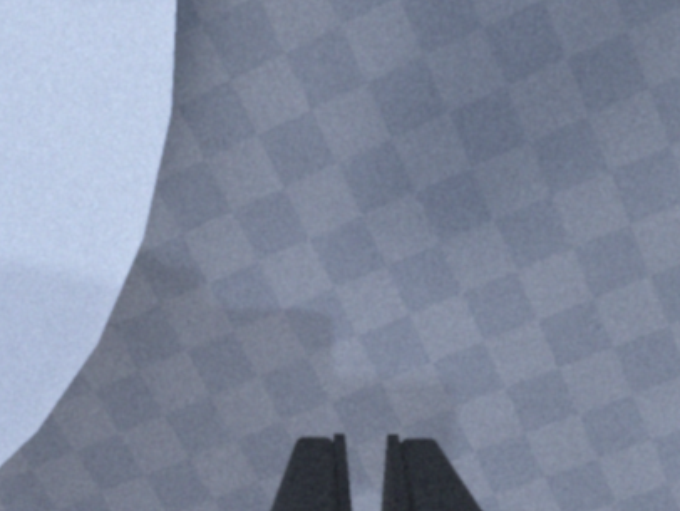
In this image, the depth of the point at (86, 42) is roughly 113 mm.
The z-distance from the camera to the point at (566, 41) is 127 mm.
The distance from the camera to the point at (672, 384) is 141 mm.
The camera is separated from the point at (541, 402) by 143 mm.
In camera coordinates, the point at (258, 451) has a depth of 147 mm.
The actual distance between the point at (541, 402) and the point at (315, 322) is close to 36 mm.
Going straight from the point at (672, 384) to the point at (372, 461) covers 45 mm.
